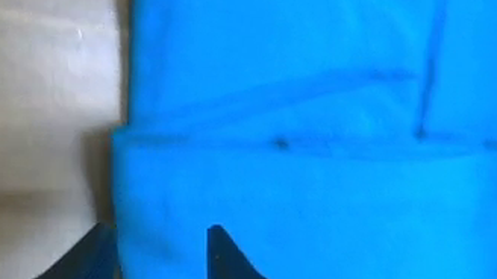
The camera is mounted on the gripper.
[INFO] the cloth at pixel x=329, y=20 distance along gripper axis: 9cm
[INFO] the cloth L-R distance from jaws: right 6cm
